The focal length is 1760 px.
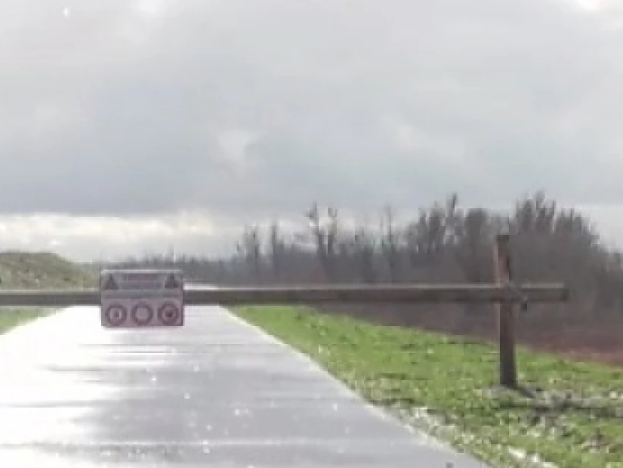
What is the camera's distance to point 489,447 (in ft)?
47.8

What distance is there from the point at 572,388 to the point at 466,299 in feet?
6.57

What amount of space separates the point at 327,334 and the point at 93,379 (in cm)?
1825

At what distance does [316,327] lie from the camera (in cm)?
4490

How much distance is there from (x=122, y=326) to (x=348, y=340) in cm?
1748

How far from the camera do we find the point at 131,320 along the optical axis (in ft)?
64.5

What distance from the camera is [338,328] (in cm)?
4502

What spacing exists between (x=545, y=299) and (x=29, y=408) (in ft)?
20.9

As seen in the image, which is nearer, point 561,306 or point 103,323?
point 103,323

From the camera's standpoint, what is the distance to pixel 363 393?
2035cm

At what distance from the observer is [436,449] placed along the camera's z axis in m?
14.2

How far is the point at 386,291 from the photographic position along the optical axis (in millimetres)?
20479

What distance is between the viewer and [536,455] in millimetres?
14185

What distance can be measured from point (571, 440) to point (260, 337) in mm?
20548

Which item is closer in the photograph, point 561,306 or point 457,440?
point 457,440

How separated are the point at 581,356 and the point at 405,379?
1632 cm

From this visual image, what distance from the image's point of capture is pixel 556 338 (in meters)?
51.7

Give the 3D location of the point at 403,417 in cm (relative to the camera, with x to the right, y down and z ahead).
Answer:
(89, 179, 1731)

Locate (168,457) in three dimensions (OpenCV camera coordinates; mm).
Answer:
(-1093, 1700, 13405)

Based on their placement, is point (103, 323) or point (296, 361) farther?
point (296, 361)

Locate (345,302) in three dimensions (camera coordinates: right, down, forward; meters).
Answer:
(0.39, 0.80, 20.75)

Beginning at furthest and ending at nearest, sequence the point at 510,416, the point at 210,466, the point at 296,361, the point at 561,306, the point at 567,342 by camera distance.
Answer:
1. the point at 561,306
2. the point at 567,342
3. the point at 296,361
4. the point at 510,416
5. the point at 210,466

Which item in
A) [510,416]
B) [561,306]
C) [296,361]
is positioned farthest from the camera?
[561,306]
